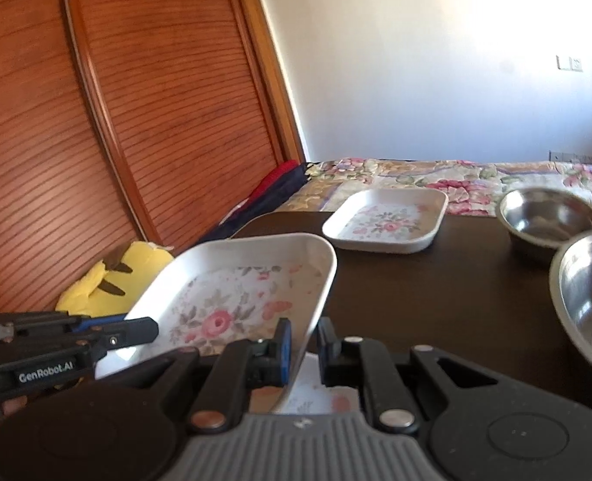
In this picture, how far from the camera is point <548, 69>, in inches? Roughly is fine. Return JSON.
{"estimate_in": 47}
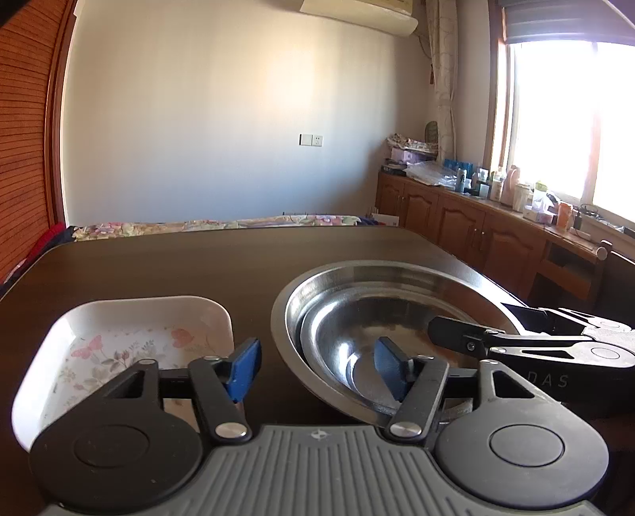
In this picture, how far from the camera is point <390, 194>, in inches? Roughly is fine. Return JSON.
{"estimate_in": 84}
